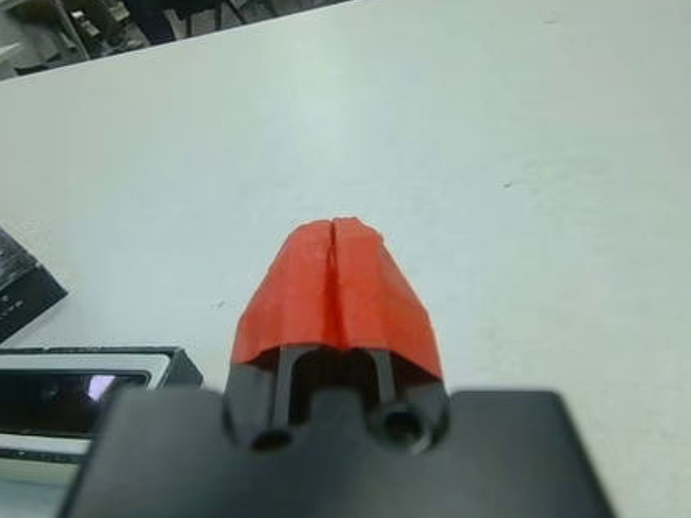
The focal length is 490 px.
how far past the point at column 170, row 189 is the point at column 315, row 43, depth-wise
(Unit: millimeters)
167mm
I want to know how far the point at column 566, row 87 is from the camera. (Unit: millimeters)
299mm
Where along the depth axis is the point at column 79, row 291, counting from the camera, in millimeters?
263mm
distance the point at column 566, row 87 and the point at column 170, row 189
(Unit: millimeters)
258mm
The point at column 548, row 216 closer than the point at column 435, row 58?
yep
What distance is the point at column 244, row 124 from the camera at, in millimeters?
387mm
